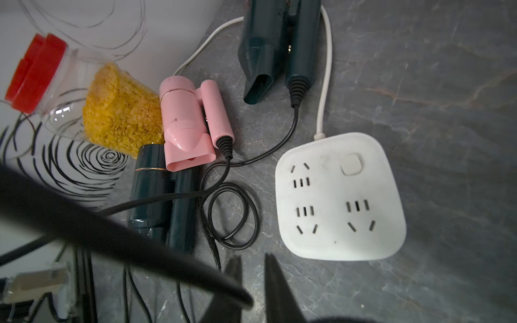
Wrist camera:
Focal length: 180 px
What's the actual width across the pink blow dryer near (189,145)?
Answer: 9.9 centimeters
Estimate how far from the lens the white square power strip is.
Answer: 14.7 centimeters
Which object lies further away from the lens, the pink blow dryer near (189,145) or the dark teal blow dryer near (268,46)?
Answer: the pink blow dryer
